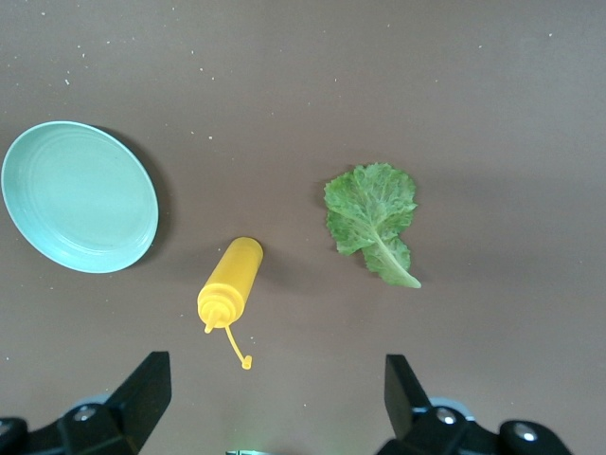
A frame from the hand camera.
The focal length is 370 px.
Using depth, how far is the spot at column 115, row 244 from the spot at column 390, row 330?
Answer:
approximately 406 millimetres
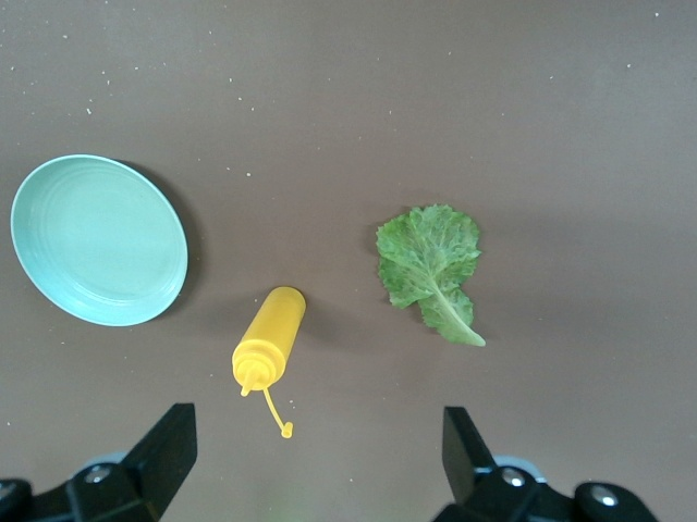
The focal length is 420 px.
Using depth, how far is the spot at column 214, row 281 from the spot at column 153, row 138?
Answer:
approximately 171 millimetres
